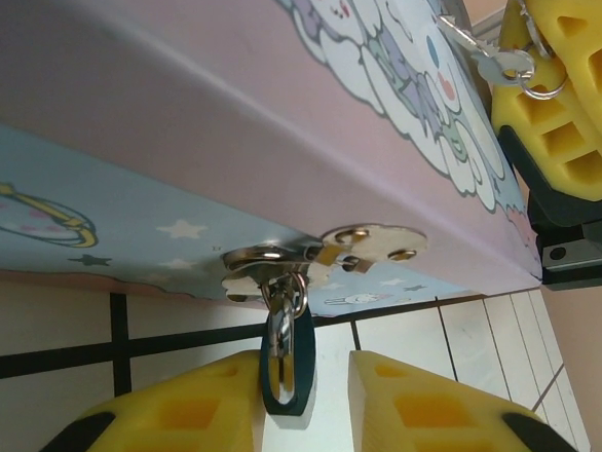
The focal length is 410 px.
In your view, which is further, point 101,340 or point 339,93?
point 101,340

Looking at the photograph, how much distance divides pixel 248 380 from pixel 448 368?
0.614 ft

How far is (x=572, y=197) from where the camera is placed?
0.124m

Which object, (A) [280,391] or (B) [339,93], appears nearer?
(B) [339,93]

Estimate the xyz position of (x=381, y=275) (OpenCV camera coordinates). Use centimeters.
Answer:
(1.7, 1.0, 8.5)

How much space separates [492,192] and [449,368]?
6.65 inches

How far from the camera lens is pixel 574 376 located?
544 mm

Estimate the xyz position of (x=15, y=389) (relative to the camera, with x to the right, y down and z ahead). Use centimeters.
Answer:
(-5.2, 3.0, 7.4)

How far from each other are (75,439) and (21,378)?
1.00 inches

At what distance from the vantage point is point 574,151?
0.113 m

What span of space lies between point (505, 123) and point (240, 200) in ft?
0.335

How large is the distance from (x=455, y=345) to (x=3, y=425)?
233 millimetres

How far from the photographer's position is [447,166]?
6.9cm

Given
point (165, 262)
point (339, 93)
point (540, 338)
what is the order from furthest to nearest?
point (540, 338), point (165, 262), point (339, 93)

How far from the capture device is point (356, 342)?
0.543ft

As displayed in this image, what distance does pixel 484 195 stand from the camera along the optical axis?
0.279 ft

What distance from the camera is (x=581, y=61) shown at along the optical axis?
99 mm

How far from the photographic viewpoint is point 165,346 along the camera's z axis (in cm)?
10.0

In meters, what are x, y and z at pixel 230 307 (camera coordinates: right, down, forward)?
(-0.021, 0.024, 0.119)

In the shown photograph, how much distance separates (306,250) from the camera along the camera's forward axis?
0.216 ft

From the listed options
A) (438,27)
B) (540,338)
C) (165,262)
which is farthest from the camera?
(540,338)

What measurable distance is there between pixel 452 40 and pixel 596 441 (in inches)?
24.85
